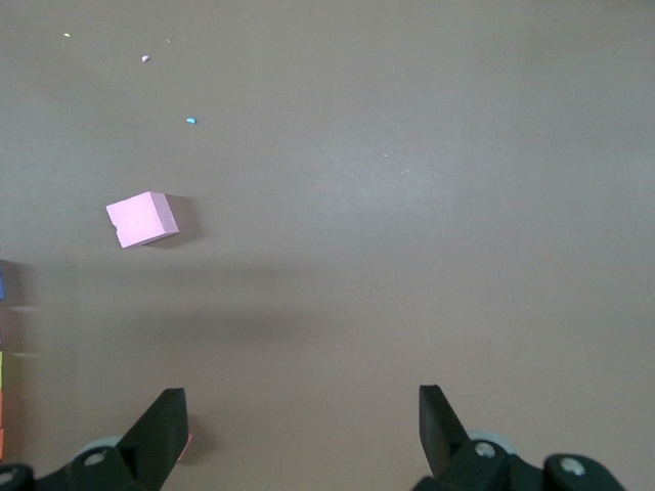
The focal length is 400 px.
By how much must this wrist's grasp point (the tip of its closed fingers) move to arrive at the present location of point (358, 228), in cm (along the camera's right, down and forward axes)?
(5.4, -8.8, 43.2)

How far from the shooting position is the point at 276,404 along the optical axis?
0.61m

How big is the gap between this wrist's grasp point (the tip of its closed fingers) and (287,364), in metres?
0.47

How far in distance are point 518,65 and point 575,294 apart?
0.36 m

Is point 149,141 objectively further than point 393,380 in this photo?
No

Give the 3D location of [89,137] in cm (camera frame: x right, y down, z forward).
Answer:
(-34.9, -15.9, 57.1)

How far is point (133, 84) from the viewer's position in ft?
1.86

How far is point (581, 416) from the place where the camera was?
0.63m

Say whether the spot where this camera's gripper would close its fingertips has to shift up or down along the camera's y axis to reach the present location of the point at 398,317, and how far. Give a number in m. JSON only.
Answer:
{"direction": "down", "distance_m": 0.049}

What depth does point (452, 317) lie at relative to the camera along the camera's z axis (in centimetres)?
61.2

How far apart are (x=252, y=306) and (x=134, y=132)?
0.31 metres

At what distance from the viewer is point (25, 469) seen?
0.10m

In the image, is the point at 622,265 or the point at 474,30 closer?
the point at 474,30

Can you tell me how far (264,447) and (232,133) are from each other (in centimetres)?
48.5

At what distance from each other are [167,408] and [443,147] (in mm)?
548

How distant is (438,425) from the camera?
12.3cm

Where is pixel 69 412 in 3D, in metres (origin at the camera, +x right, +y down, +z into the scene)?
(-0.401, 0.255, 0.603)

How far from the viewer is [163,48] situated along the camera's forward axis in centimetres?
56.4

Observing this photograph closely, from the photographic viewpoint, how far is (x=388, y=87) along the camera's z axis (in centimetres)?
58.0

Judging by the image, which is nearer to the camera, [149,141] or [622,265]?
[149,141]

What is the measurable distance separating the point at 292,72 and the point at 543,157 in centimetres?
39.8

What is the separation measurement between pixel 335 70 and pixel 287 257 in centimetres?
28.3

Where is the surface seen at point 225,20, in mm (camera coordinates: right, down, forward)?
(-150, -325, 564)

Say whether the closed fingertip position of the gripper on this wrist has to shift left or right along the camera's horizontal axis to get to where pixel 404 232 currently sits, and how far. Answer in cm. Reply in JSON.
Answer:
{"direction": "right", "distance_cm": 12.4}

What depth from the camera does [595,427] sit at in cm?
63.6
